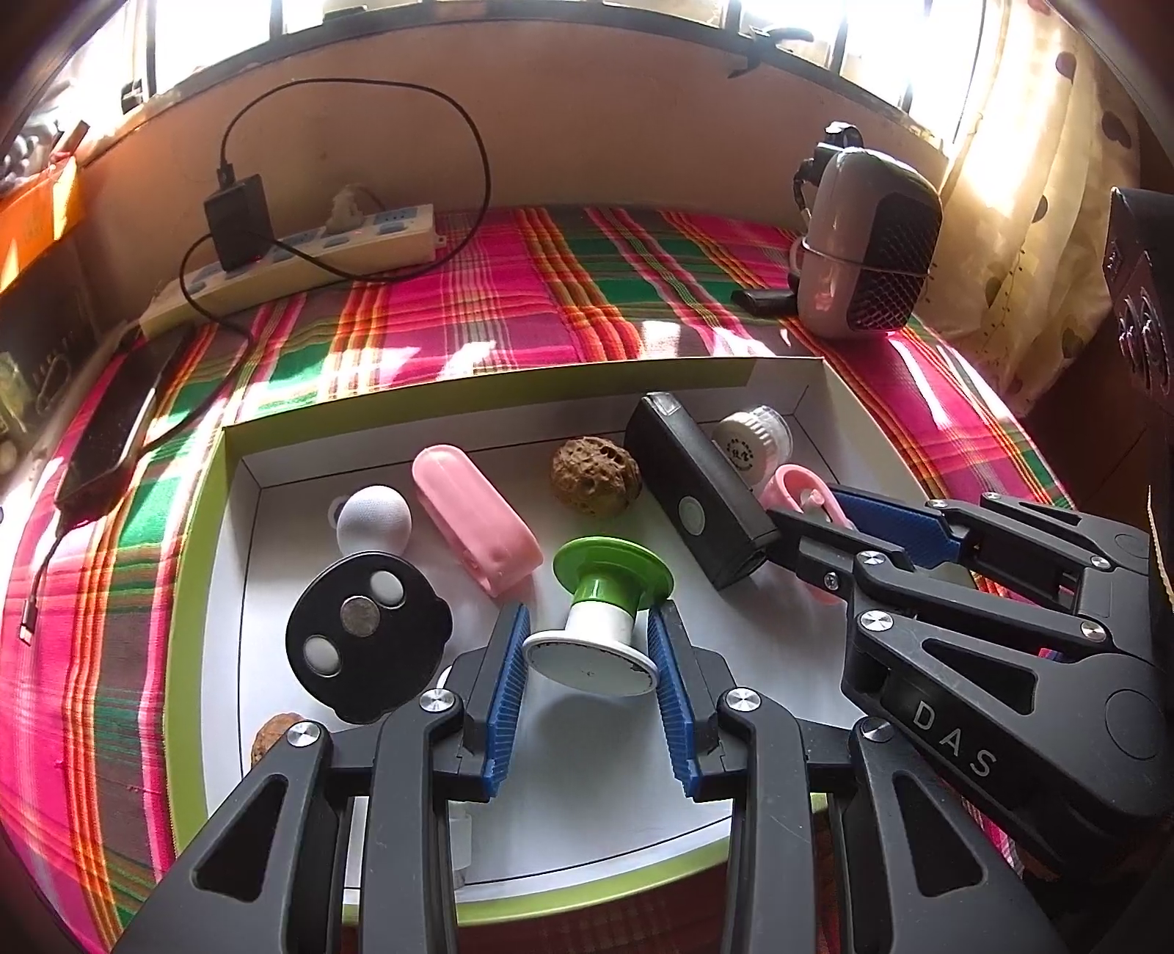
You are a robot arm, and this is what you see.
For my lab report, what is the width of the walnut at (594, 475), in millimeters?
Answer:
approximately 28 mm
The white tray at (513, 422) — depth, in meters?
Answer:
approximately 0.158 m
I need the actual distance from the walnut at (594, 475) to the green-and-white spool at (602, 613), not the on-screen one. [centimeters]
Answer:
approximately 4.5 cm
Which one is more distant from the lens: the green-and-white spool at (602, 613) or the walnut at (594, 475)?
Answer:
the walnut
